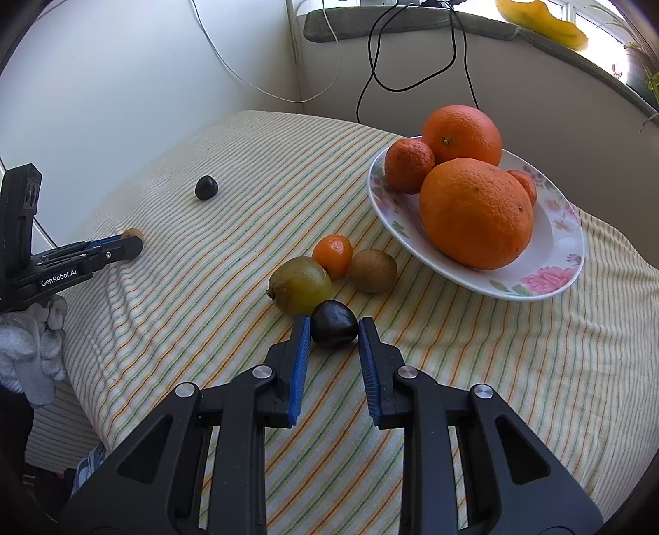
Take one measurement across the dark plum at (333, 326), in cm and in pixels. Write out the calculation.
Actual size ~ 2.4 cm
Endpoints: (333, 300), (334, 348)
Apparent size = sqrt((334 - 333)**2 + (348 - 300)**2) = 48 px
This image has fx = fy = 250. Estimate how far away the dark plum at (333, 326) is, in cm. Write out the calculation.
Distance = focal length * actual size / apparent size = 250 * 2.4 / 48 = 12.5 cm
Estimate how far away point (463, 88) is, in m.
0.309
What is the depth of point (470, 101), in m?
0.320
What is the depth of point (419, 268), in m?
0.155
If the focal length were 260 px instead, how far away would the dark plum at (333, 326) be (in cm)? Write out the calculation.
Distance = focal length * actual size / apparent size = 260 * 2.4 / 48 = 13.0 cm
